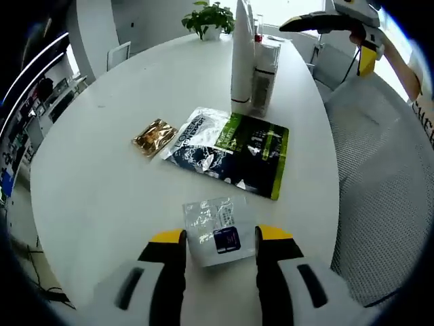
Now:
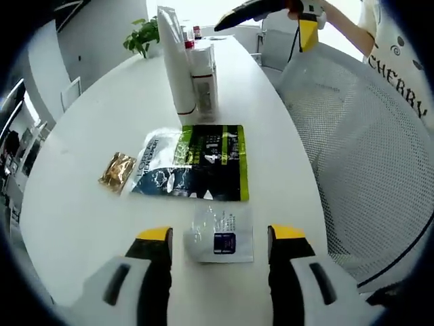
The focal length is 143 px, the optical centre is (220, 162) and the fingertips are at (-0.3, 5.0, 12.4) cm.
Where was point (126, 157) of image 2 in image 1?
[168, 126]
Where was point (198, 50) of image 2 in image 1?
[265, 46]
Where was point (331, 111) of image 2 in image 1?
[368, 141]
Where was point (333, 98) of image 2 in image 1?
[372, 130]
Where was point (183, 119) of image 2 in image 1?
[234, 106]
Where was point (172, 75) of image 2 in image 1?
[237, 62]
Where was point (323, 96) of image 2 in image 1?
[363, 126]
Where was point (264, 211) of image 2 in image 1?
[287, 215]
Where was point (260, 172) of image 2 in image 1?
[294, 178]
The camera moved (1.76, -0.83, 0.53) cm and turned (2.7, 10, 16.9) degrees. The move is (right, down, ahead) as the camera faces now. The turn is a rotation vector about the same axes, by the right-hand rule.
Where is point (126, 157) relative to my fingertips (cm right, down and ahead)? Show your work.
Same point in image 1: (168, 126)
Lens distortion: too large to triangulate
Depth by eye ≈ 19.5 cm
Right of the camera ≈ -15.0 cm
Down from the camera ≈ -0.8 cm
Offset = (right, down, depth) − fingertips = (-15.0, -0.8, 19.5) − (-0.3, 5.0, 12.4) = (-14.7, -5.8, 7.1) cm
Between the fingers? no
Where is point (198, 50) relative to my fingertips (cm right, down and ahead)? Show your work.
Same point in image 1: (265, 46)
Lens distortion: too large to triangulate
Depth by eye ≈ 13.5 cm
Right of the camera ≈ -2.7 cm
Down from the camera ≈ -13.7 cm
Offset = (right, down, depth) − fingertips = (-2.7, -13.7, 13.5) − (-0.3, 5.0, 12.4) = (-2.4, -18.7, 1.1) cm
Between the fingers? no
